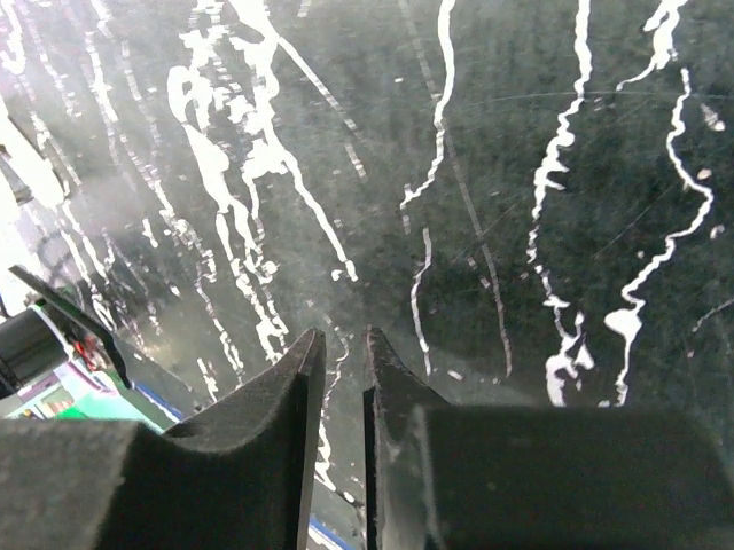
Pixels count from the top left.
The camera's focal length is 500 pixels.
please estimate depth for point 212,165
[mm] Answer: Roughly 178 millimeters.
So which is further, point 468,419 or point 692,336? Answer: Point 692,336 is further.
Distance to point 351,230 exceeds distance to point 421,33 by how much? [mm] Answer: About 46 millimeters further away.
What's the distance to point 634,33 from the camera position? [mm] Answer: Its depth is about 80 millimeters.
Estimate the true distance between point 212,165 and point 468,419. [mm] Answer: Looks like 164 millimeters.
